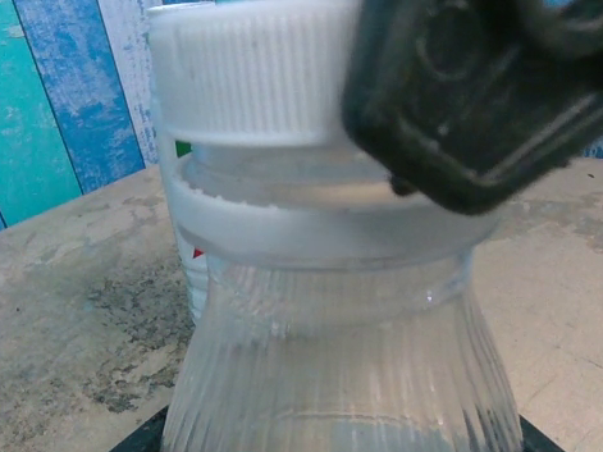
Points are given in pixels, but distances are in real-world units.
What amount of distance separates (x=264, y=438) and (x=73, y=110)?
615 millimetres

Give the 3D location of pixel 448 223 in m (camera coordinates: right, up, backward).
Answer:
(0.018, 0.000, -0.060)

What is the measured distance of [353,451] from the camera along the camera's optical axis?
6.2cm

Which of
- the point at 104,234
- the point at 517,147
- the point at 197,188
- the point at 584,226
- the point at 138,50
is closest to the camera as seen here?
the point at 517,147

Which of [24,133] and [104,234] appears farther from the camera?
[24,133]

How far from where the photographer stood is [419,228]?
0.059m

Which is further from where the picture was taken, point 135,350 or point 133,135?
point 133,135

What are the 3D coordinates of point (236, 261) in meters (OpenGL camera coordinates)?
(-0.008, -0.005, -0.066)

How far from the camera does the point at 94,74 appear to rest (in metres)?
0.614

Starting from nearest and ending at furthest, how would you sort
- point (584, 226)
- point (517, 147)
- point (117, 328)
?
point (517, 147)
point (117, 328)
point (584, 226)

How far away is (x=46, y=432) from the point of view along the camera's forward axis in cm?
27.7

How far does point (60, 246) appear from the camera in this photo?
19.08 inches

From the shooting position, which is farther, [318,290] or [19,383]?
[19,383]

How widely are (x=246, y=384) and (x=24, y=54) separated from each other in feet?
1.945

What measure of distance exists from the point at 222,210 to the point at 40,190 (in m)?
0.590

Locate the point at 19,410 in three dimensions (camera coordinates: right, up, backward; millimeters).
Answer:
(-165, -108, -294)

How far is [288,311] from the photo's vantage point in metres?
0.066

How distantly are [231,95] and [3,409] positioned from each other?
32.0 centimetres

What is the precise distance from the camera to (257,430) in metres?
0.064

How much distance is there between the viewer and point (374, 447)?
6.3 cm

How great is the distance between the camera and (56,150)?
0.590 metres

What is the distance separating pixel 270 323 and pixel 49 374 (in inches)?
12.19

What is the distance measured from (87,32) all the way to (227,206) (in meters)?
0.628
